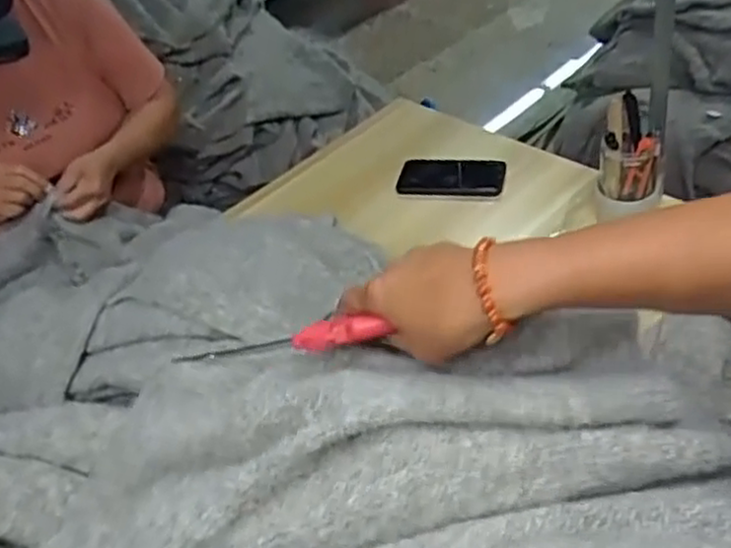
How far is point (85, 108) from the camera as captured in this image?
1.14m

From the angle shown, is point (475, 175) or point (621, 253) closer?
point (621, 253)

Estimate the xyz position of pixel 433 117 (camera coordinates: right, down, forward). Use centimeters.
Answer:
(11.1, -25.0, 116.3)

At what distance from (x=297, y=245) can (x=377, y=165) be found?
35.7cm

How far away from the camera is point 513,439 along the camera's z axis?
438 millimetres

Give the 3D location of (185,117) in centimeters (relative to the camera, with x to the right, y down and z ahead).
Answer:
(-34.3, -30.3, 146.4)

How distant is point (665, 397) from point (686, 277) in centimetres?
9.6

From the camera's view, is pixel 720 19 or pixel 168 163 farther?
pixel 720 19

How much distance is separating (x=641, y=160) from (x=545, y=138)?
1.28 m

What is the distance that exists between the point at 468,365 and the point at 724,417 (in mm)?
350

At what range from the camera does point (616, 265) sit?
0.41m

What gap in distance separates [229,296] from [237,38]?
1.00 meters

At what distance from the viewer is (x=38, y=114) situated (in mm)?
1110

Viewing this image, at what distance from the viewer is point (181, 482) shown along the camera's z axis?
526 millimetres

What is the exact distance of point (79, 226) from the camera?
1071mm

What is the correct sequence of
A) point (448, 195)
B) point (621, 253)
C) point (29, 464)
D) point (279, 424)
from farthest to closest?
point (448, 195)
point (29, 464)
point (279, 424)
point (621, 253)

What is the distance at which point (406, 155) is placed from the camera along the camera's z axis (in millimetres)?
1154

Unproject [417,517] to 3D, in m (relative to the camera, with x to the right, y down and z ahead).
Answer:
(0.032, 0.143, 0.431)

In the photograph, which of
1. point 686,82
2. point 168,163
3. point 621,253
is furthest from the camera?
point 686,82

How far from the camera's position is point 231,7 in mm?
1588

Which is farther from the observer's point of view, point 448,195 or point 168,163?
point 168,163

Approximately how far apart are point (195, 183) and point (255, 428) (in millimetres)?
1129

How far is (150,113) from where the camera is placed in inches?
45.91
